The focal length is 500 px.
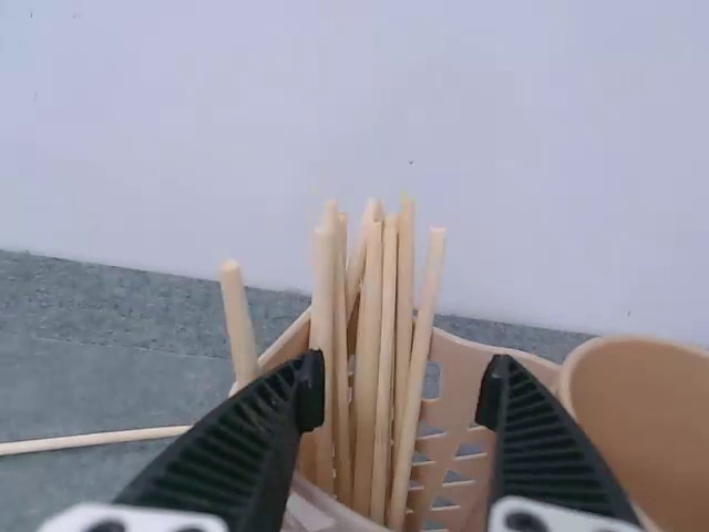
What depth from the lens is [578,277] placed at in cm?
42.2

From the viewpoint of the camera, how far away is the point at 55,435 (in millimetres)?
266

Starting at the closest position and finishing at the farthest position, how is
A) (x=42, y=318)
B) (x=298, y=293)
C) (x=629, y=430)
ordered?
1. (x=629, y=430)
2. (x=42, y=318)
3. (x=298, y=293)

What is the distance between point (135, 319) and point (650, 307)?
16.50 inches

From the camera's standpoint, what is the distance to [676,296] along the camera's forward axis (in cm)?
43.5

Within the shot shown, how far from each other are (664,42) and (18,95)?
1.381 ft

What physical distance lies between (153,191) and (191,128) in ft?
0.193

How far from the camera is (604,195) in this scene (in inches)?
14.93

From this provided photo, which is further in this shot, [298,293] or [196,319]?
[298,293]

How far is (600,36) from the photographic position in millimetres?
319

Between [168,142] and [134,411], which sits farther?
[168,142]

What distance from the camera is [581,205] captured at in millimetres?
383

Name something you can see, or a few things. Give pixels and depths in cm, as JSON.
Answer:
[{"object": "basket", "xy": [454, 443], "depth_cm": 17.6}]

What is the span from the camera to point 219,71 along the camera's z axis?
0.322 meters

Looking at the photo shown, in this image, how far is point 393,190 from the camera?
0.372 metres

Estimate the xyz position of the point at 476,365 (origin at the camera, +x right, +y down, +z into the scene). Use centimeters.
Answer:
(3.5, 3.1, 15.8)

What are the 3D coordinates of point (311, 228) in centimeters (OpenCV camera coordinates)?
(-4.2, -2.9, 38.9)

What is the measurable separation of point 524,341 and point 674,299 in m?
0.144
